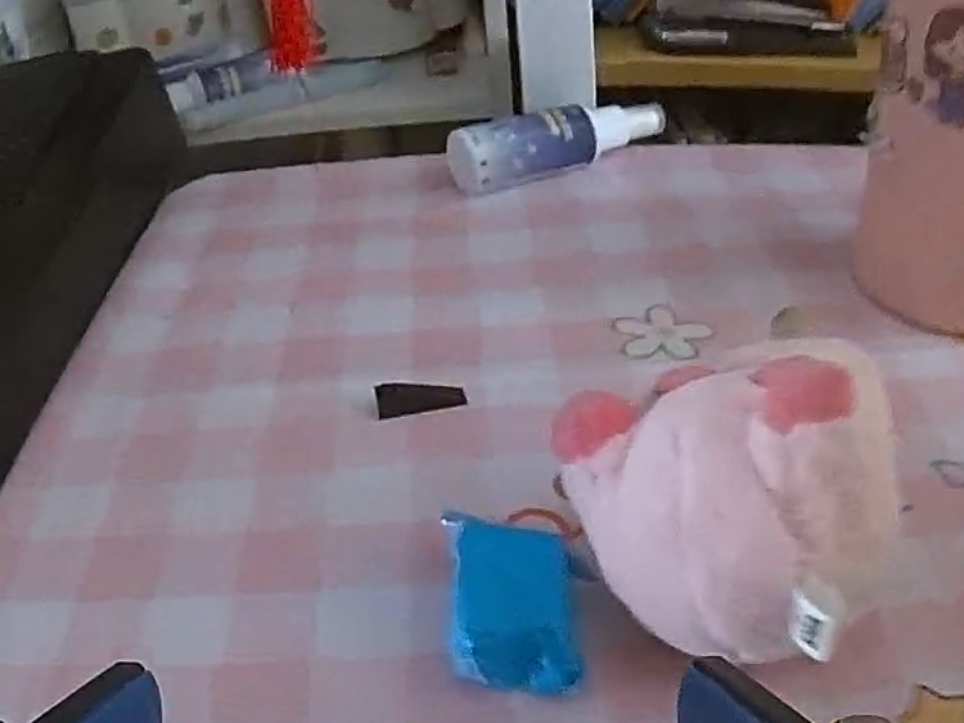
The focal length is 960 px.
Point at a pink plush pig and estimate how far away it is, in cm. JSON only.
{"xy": [743, 507], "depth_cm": 20.4}
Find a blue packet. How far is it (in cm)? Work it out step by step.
Location: (510, 615)
Edge pixels: (510, 523), (517, 692)
Size in the image = √((517 − 510)² + (692 − 523)²) = 169 px
Real size ≈ 4.5 cm
Distance = focal length × real size ÷ size in the image = 960 × 4.5 ÷ 169 = 25.6 cm
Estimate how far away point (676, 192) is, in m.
0.458
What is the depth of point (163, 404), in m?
0.363
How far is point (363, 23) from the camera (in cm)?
62.1
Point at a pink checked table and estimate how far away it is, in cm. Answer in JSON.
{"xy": [291, 354], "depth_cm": 38.0}
